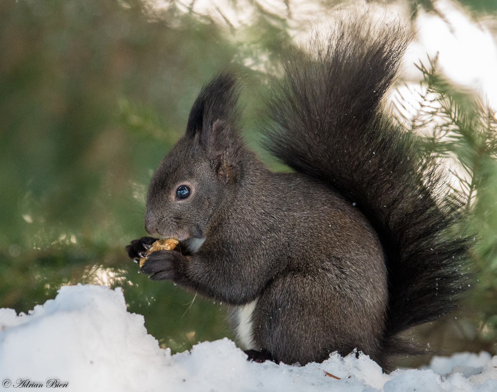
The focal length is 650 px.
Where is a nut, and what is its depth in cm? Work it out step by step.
Pixel: (160, 246)
Edges: (139, 259), (176, 239)
Size in pixels = sqrt((176 - 139)^2 + (259 - 239)^2) = 42 px
Physical size: about 2.2 cm
Distance = focal length * physical size / size in pixels = 650 * 2.2 / 42 = 34.0 cm
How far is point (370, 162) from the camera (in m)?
0.328
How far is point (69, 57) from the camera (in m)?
0.417
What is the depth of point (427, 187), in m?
0.320
